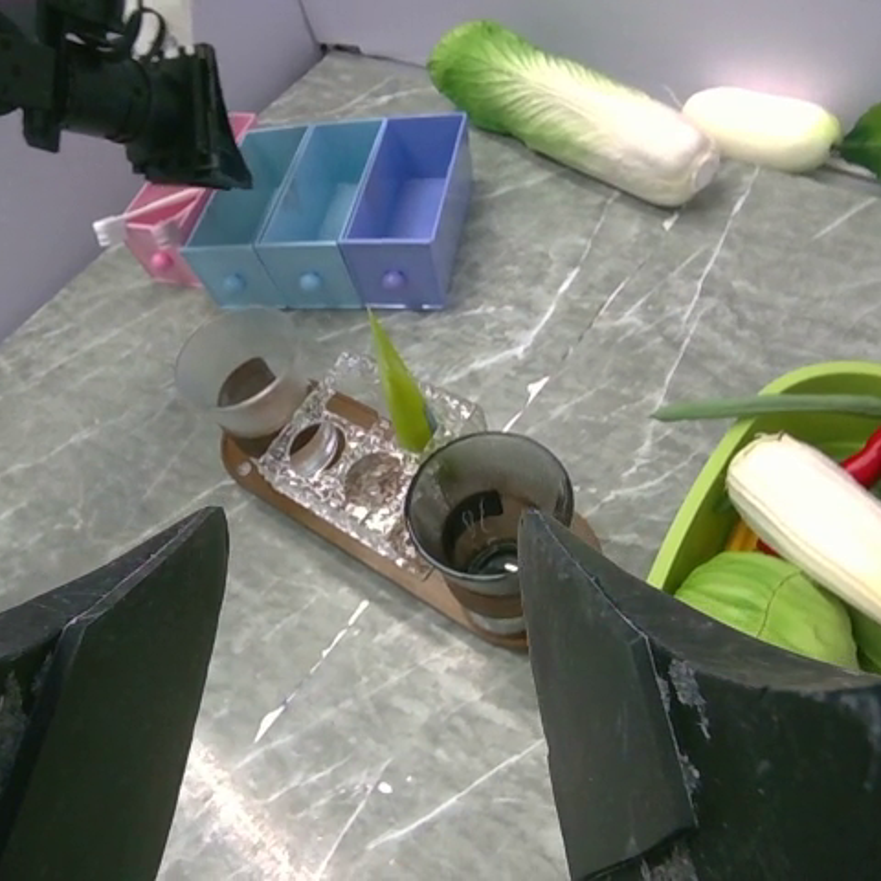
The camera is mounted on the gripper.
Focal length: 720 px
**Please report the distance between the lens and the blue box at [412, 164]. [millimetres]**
683 millimetres

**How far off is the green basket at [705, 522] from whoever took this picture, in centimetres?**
39.3 centimetres

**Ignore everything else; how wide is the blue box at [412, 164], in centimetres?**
9.2 centimetres

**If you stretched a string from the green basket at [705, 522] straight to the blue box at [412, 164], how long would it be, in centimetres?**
44.8 centimetres

